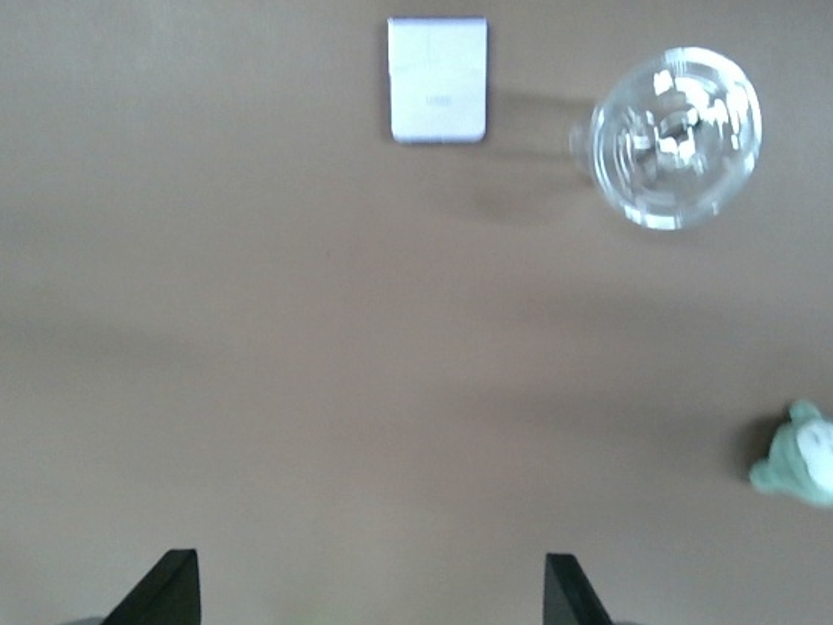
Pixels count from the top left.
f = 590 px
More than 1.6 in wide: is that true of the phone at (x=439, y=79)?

Yes

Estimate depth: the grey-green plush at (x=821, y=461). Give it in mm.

Close to 505 mm.

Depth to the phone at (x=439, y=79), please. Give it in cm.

Somewhere near 45.4 cm.

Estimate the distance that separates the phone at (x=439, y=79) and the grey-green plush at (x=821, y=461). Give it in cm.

Around 45.7 cm.

